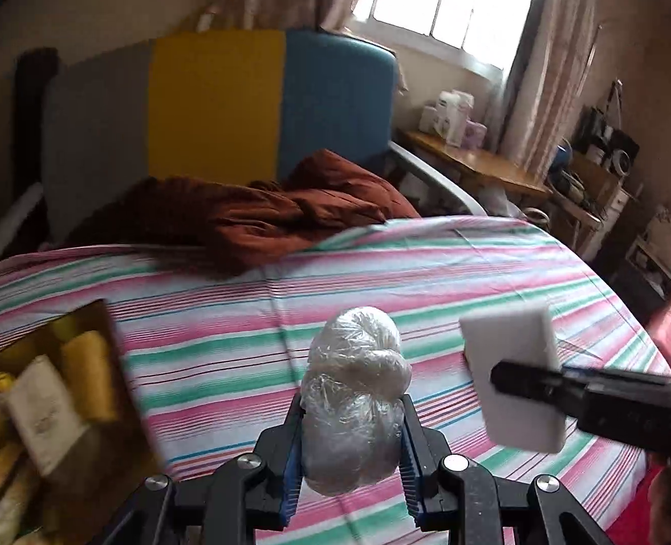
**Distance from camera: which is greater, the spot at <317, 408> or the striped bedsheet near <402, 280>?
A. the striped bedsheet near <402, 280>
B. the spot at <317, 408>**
A.

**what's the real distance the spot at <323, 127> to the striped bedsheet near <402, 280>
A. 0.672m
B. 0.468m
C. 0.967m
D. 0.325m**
A.

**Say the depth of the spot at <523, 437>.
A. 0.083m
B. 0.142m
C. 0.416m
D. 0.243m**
B.

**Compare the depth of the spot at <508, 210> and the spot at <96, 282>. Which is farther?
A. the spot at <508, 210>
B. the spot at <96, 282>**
A.

